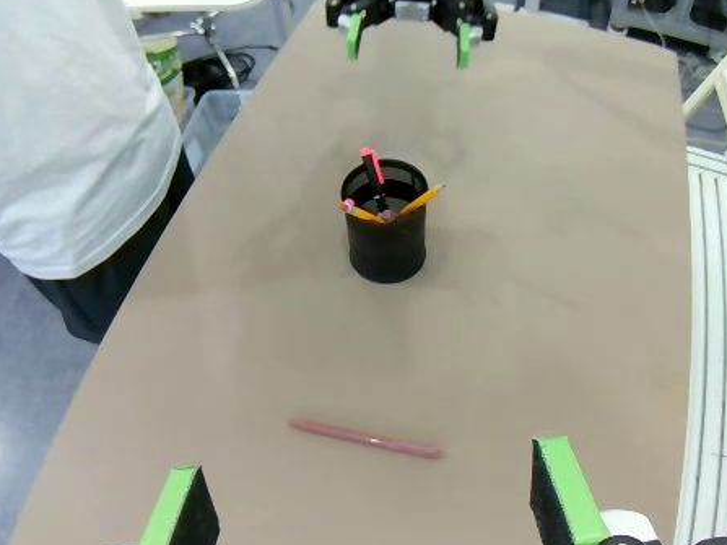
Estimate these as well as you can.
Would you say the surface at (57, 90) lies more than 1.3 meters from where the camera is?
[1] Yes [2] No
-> 2
